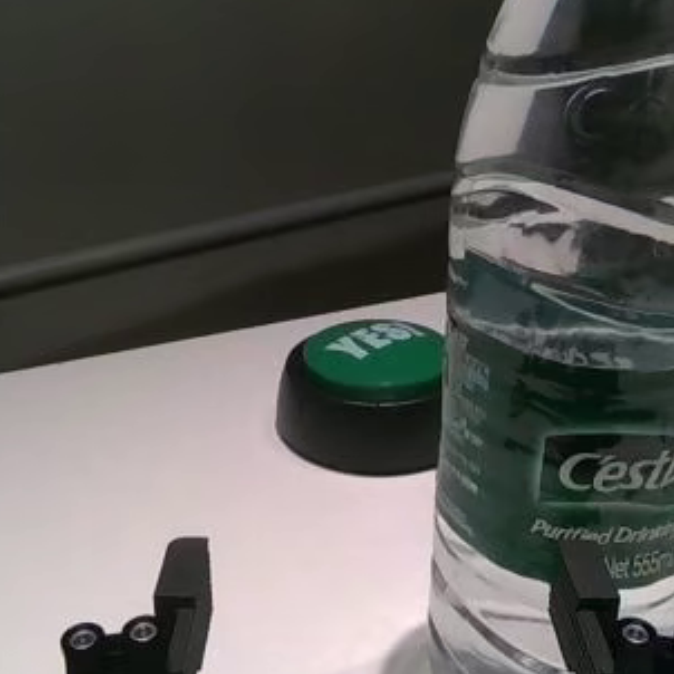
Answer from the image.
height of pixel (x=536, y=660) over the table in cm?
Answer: 4.4 centimetres
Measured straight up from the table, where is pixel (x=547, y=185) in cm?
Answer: 15.4 centimetres
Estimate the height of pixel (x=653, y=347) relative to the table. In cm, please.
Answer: 12.3 centimetres
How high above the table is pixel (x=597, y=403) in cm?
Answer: 11.2 centimetres
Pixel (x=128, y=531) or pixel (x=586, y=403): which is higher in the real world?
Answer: pixel (x=586, y=403)
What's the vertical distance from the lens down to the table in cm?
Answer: 19.7 centimetres
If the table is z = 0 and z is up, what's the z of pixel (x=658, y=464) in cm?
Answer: 9.6 centimetres
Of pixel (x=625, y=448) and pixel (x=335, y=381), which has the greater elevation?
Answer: pixel (x=625, y=448)
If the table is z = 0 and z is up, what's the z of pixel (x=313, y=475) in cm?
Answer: 0.0 centimetres
